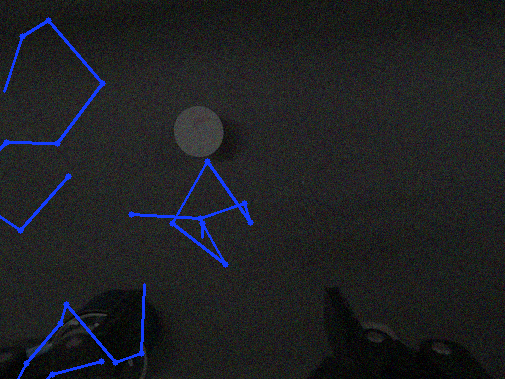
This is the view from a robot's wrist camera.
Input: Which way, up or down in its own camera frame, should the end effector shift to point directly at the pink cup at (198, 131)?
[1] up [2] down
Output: [1]
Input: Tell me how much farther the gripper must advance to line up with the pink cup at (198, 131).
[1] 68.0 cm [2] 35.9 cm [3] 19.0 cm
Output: [2]
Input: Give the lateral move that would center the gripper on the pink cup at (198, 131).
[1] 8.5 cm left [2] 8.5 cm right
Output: [1]
